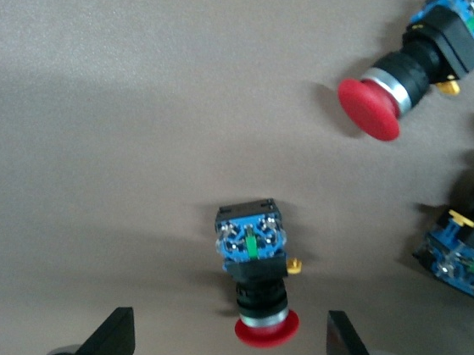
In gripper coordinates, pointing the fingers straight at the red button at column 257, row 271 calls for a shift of 13 mm to the right and 26 mm up.
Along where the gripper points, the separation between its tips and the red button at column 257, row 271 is 13 mm.
